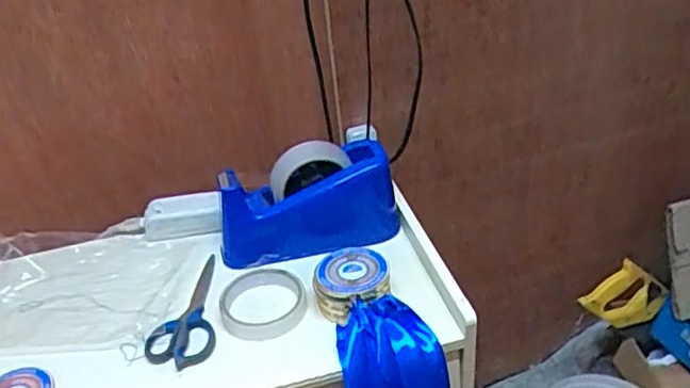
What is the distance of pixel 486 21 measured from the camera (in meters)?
1.08

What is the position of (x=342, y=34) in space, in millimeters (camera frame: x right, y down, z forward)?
(-4, -235, 985)

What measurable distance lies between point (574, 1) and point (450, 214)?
42.0 cm

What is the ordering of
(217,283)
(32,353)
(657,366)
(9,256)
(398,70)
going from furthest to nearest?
1. (657,366)
2. (398,70)
3. (9,256)
4. (217,283)
5. (32,353)

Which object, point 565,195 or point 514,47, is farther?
point 565,195

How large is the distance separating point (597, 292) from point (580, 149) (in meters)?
0.27

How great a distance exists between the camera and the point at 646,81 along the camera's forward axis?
123.1cm

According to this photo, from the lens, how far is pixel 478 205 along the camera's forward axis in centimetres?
123.7

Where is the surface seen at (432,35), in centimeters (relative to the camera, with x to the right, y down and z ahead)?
(13.5, -24.4, 102.8)

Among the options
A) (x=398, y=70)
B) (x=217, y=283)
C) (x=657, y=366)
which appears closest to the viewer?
(x=217, y=283)

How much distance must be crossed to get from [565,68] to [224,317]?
764 mm

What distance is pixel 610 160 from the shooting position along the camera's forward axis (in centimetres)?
127.5

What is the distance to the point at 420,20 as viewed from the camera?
3.314ft

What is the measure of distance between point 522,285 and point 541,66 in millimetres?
451

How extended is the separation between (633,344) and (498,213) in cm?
37.4

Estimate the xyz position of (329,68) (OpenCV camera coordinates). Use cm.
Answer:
(-2.3, -18.9, 101.0)

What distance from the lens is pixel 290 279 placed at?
762 millimetres

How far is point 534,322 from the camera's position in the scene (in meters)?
1.39

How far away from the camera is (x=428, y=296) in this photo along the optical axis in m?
0.75

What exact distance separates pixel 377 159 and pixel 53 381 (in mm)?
417

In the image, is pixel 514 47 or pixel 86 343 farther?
pixel 514 47

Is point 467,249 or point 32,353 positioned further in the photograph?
point 467,249

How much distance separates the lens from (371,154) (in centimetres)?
77.9
